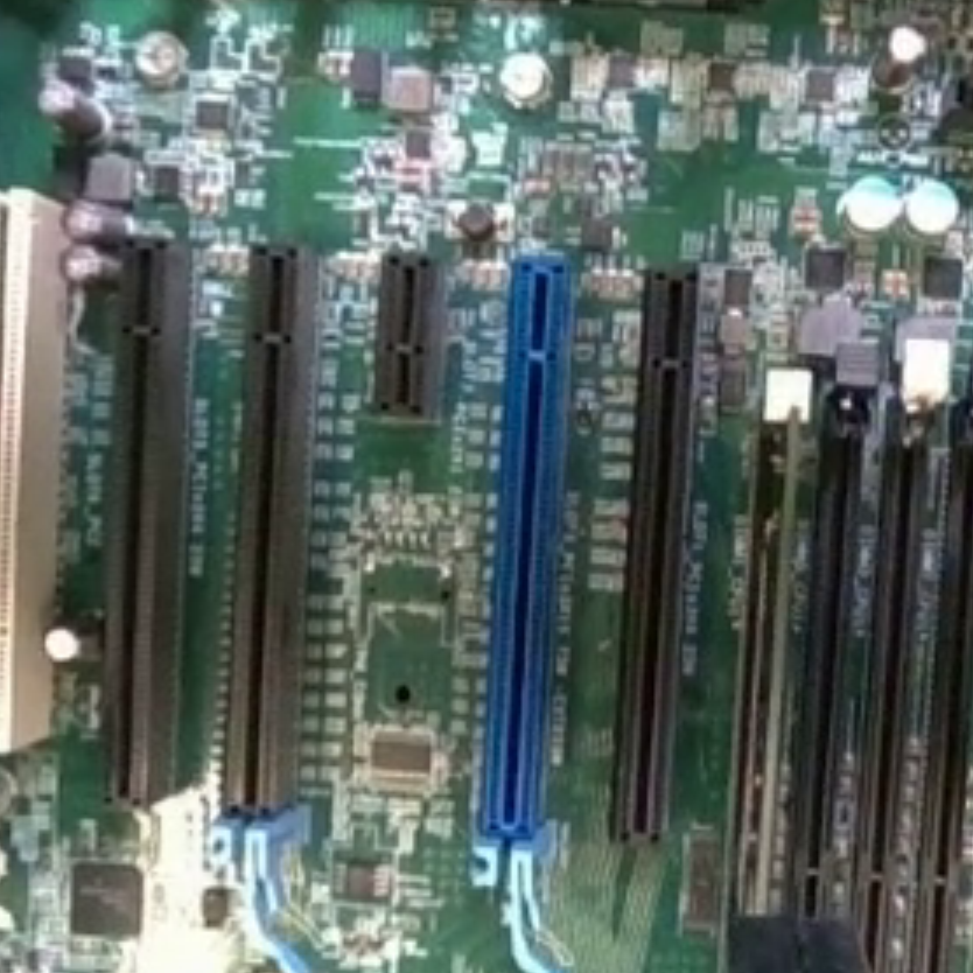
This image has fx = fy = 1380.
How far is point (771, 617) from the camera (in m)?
0.221
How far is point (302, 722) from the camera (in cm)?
22.4
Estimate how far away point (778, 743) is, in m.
0.222
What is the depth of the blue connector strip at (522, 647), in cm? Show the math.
Physical size ~ 11.0 cm
Opposite edges: (521, 967), (525, 257)
Size in pixels = sqrt((525 - 521)**2 + (967 - 257)**2) = 710 px
Distance = focal length * physical size / size in pixels = 1380 * 11.0 / 710 = 21.4 cm
